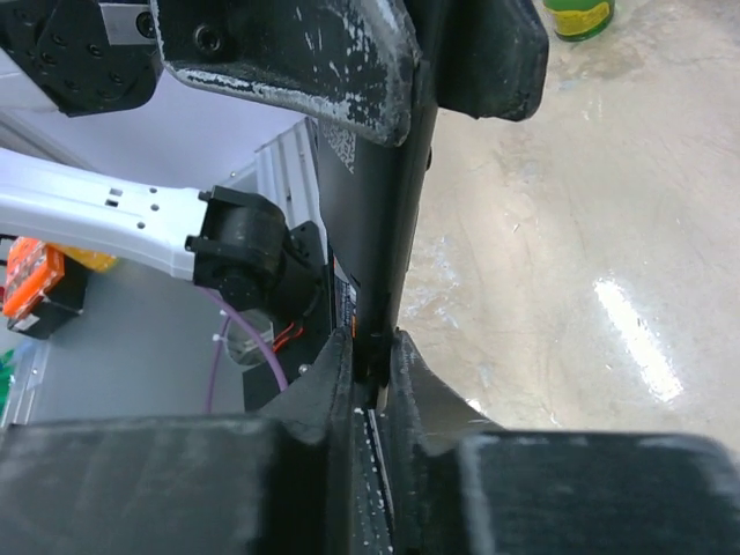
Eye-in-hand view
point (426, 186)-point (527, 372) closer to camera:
point (527, 372)
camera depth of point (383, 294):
109 millimetres
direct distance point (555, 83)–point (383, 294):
447 millimetres
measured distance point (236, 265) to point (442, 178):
233 millimetres
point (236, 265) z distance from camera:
364 millimetres
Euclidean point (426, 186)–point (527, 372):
228 millimetres
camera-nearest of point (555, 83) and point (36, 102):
point (36, 102)
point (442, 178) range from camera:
477 millimetres
